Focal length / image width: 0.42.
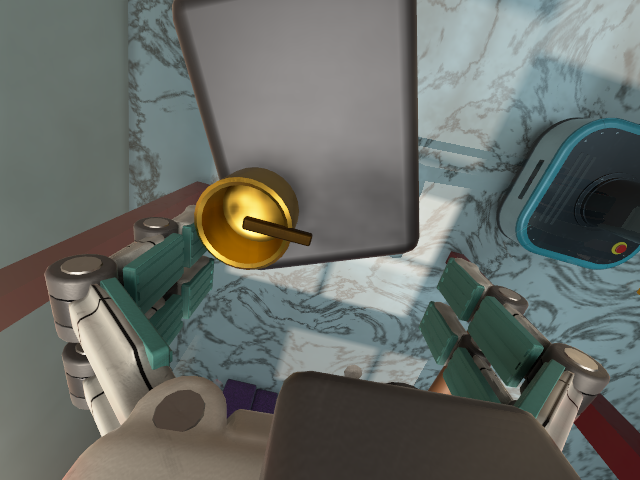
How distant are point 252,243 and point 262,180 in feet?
0.132

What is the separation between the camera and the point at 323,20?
107mm

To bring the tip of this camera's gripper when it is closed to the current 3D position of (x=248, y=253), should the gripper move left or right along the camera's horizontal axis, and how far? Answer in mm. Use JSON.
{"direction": "left", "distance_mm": 37}

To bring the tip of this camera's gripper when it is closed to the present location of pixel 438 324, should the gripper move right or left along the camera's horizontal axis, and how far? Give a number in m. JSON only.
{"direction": "right", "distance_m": 0.057}

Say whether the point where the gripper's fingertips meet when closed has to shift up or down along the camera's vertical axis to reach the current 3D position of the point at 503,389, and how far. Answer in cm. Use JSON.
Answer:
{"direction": "down", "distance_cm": 4.0}

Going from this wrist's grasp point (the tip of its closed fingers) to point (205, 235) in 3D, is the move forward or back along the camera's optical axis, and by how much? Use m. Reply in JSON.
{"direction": "back", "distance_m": 0.034}

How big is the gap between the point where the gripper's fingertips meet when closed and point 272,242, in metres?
0.034

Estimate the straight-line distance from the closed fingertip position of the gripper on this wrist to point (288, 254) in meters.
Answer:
0.023

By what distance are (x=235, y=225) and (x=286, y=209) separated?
0.043m

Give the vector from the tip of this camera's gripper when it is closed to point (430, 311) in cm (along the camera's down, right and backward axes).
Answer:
(2.1, 5.7, -0.2)

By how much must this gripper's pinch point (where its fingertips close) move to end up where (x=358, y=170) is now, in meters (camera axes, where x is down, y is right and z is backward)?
(-0.050, 0.014, 0.020)

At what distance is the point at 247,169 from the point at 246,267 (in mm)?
43

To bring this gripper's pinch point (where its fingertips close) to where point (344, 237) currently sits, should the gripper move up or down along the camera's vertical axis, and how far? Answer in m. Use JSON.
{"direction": "up", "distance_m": 0.019}

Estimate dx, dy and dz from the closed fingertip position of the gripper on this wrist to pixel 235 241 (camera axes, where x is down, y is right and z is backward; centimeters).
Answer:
(-1.7, -4.4, 1.6)

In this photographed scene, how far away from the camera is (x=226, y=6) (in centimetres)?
10.6

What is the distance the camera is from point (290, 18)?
10.7 cm

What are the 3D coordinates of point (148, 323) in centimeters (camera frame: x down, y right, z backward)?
(1.9, -3.9, -6.3)

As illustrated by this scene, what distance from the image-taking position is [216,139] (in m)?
0.126

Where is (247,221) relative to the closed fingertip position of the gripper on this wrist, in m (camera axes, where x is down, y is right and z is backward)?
(-0.025, -0.032, 0.041)

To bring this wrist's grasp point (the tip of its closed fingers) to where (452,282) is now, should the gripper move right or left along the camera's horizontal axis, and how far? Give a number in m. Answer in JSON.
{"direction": "right", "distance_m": 0.061}
